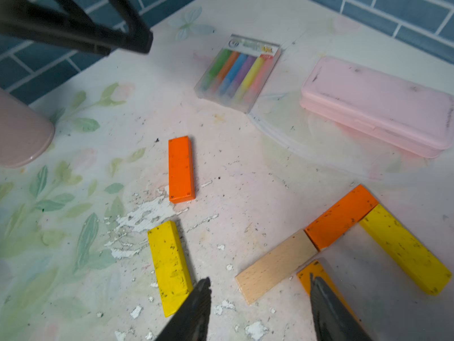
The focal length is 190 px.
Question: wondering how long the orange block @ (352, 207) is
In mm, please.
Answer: roughly 89mm

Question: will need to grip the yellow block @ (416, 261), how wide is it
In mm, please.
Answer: roughly 34mm

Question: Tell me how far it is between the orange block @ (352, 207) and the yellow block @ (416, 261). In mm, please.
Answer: roughly 76mm

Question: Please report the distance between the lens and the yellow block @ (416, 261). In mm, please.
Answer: roughly 198mm

